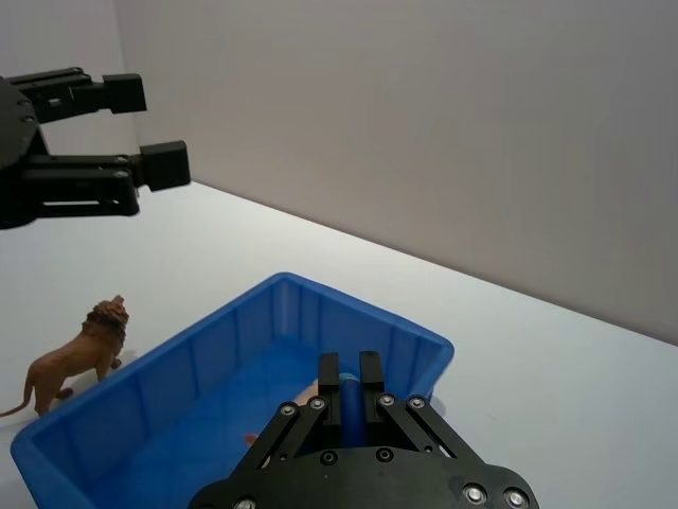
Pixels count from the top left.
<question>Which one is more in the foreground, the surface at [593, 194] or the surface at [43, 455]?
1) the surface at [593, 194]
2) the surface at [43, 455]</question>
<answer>2</answer>
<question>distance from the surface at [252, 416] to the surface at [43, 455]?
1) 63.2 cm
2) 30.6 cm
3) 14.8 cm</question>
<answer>3</answer>
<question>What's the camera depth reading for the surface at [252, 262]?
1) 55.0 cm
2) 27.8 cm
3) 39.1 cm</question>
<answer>1</answer>
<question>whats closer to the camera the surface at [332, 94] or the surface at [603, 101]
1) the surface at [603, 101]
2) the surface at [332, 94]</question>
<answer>1</answer>
